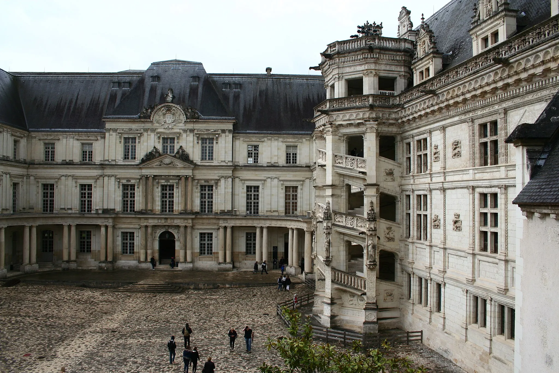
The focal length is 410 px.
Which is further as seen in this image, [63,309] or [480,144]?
[63,309]

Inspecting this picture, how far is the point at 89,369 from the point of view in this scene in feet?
59.1

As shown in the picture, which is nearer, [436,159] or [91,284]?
[436,159]

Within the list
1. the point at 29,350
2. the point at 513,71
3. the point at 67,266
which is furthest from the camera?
the point at 67,266

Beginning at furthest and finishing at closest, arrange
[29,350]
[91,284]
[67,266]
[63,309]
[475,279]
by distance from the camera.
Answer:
[67,266] > [91,284] > [63,309] > [29,350] > [475,279]

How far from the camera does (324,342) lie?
68.1 feet

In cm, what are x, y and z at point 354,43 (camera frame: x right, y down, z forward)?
(438, -830, 2402)

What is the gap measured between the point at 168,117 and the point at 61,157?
1186cm

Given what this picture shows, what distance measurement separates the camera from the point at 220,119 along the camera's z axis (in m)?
41.3

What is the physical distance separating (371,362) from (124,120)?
36.9 metres

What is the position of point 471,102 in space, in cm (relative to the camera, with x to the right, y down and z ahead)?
(799, -351, 1716)

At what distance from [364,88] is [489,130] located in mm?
8828

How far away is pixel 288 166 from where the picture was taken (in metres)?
41.7

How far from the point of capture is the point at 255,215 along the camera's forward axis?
40.8m

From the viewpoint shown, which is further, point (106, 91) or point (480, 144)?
point (106, 91)

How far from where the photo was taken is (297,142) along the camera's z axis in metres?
42.0

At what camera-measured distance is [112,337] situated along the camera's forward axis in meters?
22.0

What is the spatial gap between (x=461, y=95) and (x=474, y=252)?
6.55 meters

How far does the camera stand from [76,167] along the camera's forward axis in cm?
4175

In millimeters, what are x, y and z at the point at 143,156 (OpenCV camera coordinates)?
(-13664, -2954, 41312)

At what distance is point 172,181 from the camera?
4116 cm

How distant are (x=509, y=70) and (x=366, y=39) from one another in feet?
34.4

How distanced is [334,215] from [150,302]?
1487cm
